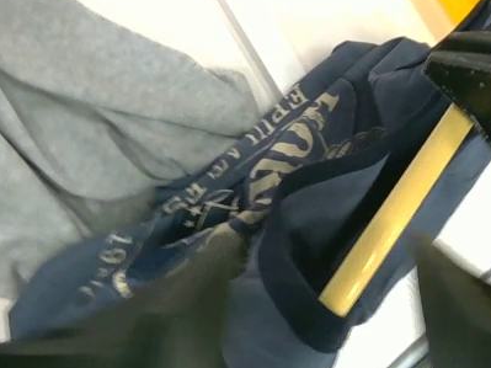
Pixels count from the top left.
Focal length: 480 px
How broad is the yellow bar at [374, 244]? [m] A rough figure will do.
Approximately 0.01 m.
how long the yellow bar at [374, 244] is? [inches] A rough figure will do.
close to 4 in
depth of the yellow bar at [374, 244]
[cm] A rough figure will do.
Looks like 18 cm.
